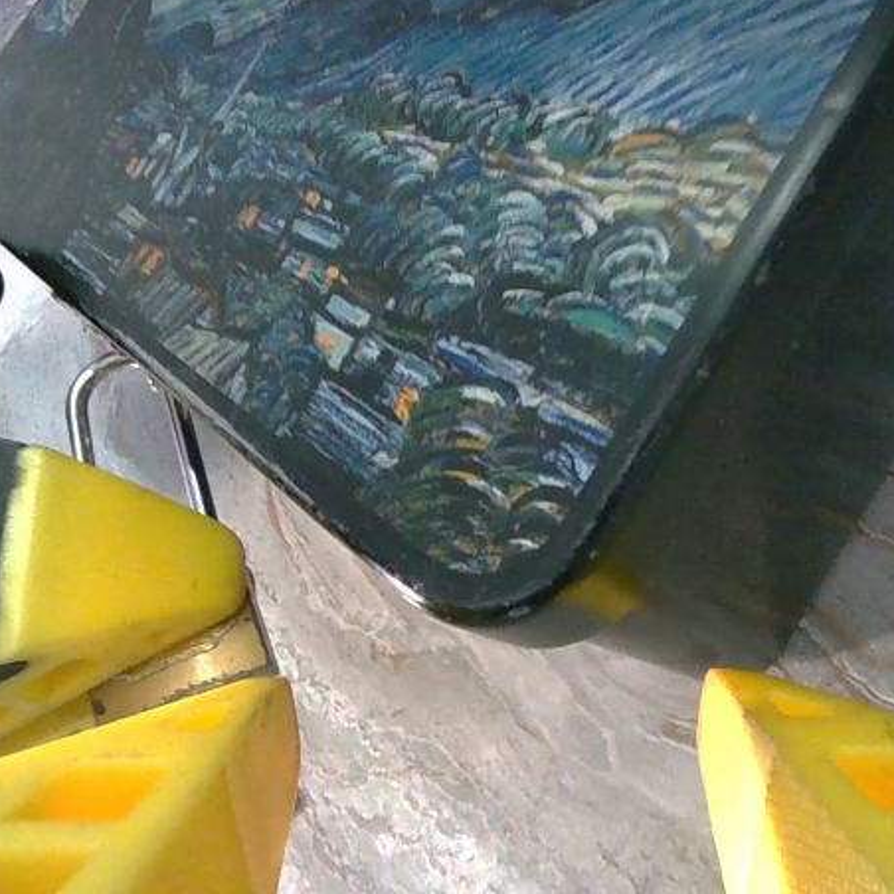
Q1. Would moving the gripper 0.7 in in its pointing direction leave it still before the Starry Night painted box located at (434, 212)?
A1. Yes

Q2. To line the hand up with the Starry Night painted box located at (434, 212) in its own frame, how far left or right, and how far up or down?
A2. 0.3 in left; 2.1 in up

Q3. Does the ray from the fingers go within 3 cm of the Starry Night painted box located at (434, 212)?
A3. No

